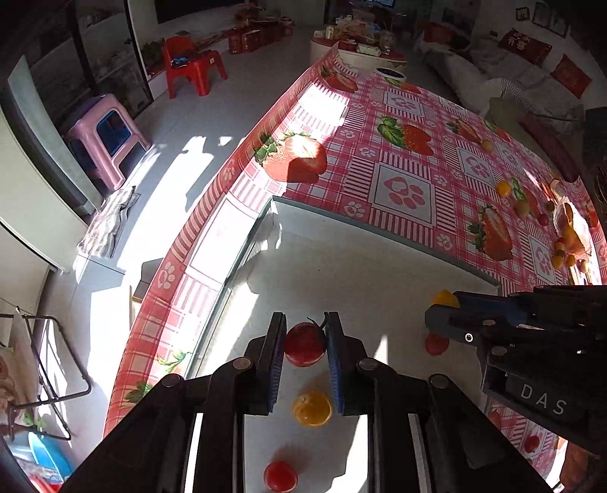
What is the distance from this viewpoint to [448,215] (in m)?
0.217

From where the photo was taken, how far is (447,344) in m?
0.144

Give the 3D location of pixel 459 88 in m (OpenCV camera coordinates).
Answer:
(1.284, -1.423, 1.241)

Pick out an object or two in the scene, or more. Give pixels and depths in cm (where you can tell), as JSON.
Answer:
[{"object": "yellow tomato", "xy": [312, 409], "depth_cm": 11.6}, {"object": "red cherry tomato", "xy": [304, 344], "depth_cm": 10.6}, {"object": "pink stool", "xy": [104, 142]}, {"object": "white tray", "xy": [379, 262], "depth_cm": 18.4}]

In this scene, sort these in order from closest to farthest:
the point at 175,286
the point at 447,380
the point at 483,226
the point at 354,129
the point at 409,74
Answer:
the point at 447,380
the point at 175,286
the point at 483,226
the point at 354,129
the point at 409,74

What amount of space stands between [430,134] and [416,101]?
0.125m

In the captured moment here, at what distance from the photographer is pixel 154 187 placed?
35.61 inches

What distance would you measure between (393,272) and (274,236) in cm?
10.1

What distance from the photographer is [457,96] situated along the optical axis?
1293mm

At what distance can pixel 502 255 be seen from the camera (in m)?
0.201

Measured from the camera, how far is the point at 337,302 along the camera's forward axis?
0.167 m

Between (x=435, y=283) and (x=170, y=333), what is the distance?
211mm

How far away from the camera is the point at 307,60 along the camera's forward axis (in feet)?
5.508

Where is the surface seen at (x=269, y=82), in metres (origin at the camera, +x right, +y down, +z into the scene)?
(-0.280, -1.341, 1.396)

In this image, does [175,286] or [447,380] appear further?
[175,286]

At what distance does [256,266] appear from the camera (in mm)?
172

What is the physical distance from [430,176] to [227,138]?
44.73 inches

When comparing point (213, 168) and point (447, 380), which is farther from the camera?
point (213, 168)
